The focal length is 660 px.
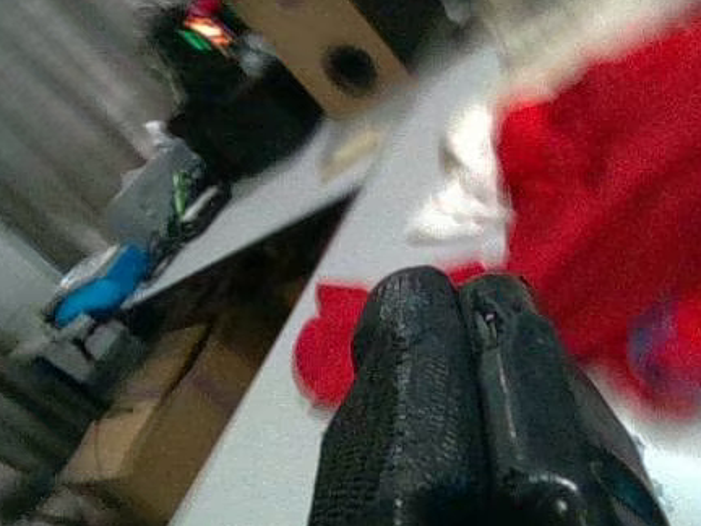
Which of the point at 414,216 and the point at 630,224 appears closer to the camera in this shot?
the point at 630,224

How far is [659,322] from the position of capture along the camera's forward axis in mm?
365

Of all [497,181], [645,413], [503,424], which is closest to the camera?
[503,424]

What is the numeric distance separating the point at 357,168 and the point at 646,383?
653 mm

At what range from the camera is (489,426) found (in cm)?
6.4

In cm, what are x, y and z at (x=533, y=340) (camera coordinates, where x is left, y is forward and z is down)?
(-2.1, 7.3, 0.9)

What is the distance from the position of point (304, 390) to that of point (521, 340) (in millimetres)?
571

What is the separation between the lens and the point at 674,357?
13.74 inches

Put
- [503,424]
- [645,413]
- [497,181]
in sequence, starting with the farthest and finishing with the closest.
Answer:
1. [497,181]
2. [645,413]
3. [503,424]

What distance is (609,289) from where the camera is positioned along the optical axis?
1.280ft

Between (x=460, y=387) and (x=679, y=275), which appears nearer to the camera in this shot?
(x=460, y=387)

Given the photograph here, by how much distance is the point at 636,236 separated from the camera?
0.386 metres

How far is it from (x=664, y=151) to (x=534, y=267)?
0.104 meters

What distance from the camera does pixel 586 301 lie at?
39.7cm

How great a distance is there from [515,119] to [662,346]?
0.826 ft

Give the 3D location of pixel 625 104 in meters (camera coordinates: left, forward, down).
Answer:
(-0.189, 0.437, -0.109)

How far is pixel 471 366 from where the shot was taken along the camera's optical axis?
0.072 metres

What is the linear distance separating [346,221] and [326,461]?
79.4cm

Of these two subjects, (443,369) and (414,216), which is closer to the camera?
(443,369)

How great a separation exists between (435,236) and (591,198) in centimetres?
26.4

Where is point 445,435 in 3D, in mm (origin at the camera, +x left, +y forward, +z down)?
(-9, 62, 16)

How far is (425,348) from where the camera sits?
0.235ft

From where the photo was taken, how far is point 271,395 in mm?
695
